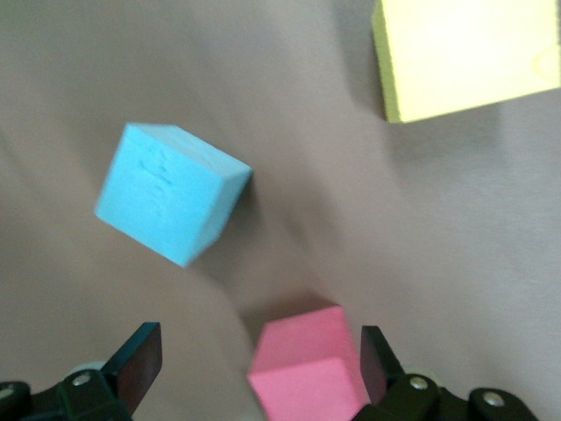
how far is the hand from the light blue block at (171,192) at the finger tips
Give it in metres. -> 0.093
L/R offset to the red block at (306,369) from the tips? Give it in metres. Positive means right. -> 0.024
Please report the distance between the lens and the red block at (306,369). Give it in metres. -> 0.195
you need to point at the red block at (306,369) - up or down in your camera picture? -> down
